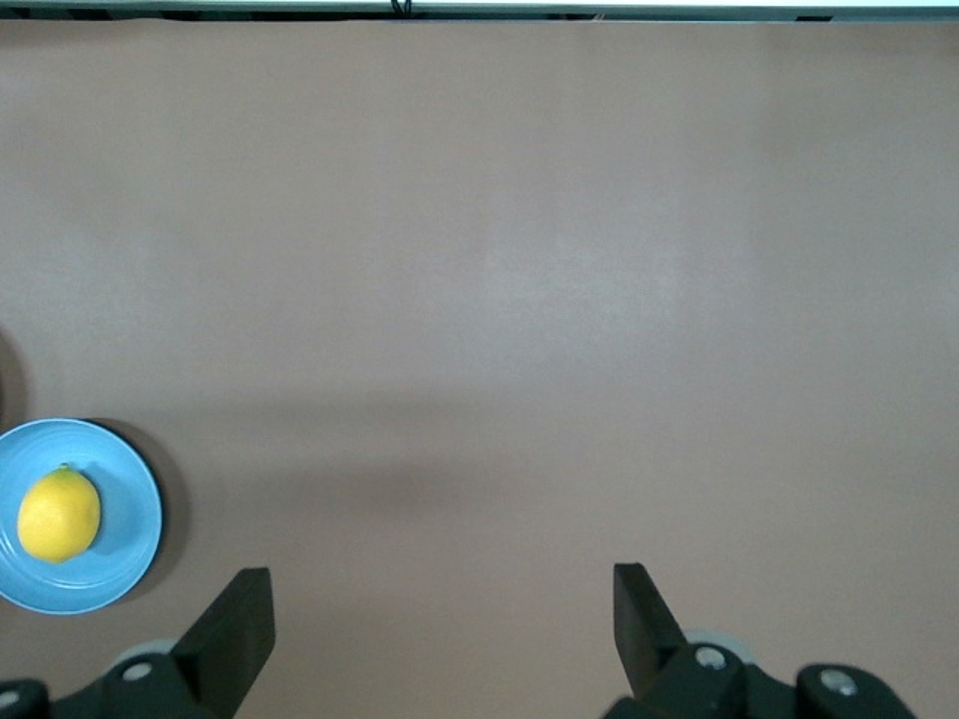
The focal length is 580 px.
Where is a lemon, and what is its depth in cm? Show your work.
Location: (59, 514)
Opposite edges: (31, 488), (88, 545)
Size in pixels = √((88 − 31)² + (545 − 488)²) = 81 px
Real size ≈ 7.4 cm
Depth = focal length × real size / size in pixels = 580 × 7.4 / 81 = 53.0 cm
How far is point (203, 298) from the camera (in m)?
0.589
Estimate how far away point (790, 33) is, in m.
0.580
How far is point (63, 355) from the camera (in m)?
0.591
